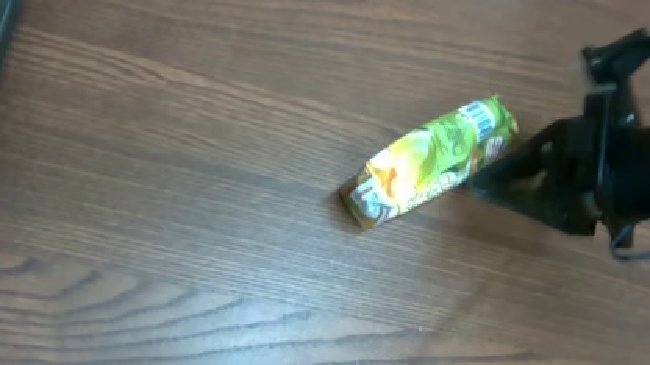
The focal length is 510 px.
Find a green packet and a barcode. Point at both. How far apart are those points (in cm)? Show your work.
Green packet: at (427, 164), depth ~ 35.3 cm
Barcode: at (478, 113), depth ~ 38.0 cm
Gap in the image plane ~ 6.2 cm
Depth gap = 38.0 - 35.3 = 2.7 cm
Distance = sqrt(gap in the image plane**2 + depth gap**2) = sqrt(6.2**2 + 2.7**2) = 6.8 cm
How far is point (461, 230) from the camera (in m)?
0.40
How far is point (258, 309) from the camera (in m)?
0.34
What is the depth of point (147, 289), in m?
0.32
